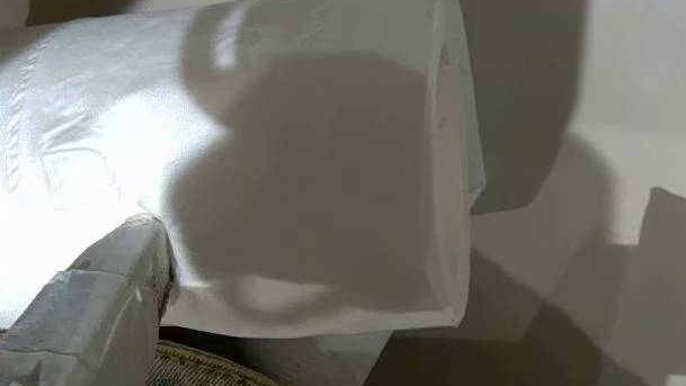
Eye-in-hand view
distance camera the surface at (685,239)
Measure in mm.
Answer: 160 millimeters
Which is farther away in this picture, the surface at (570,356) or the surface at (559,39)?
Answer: the surface at (570,356)
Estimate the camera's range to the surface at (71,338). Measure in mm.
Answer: 105 millimeters
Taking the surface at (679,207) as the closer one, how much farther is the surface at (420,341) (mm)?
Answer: 26 millimeters
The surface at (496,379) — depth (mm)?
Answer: 184 millimeters
